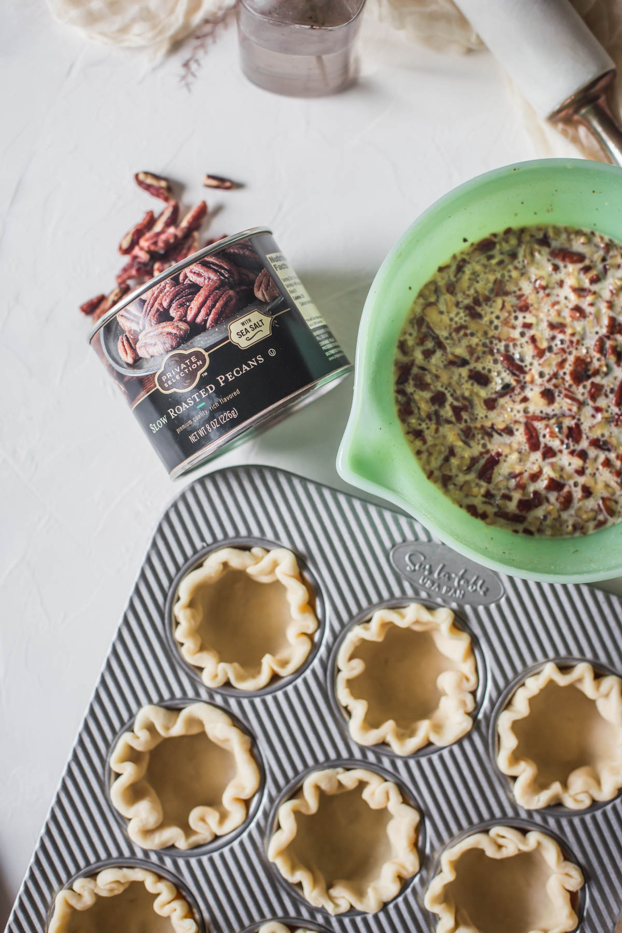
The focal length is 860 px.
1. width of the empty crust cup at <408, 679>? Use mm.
It's about 73 mm across.
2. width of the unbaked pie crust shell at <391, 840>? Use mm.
It's about 72 mm across.
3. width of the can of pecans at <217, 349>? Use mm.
It's about 94 mm across.
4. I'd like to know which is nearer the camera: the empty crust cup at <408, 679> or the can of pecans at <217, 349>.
The can of pecans is in front.
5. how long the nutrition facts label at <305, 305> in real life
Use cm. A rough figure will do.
close to 6 cm
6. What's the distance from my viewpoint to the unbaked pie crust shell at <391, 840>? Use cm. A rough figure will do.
It's roughly 45 cm from the lens.
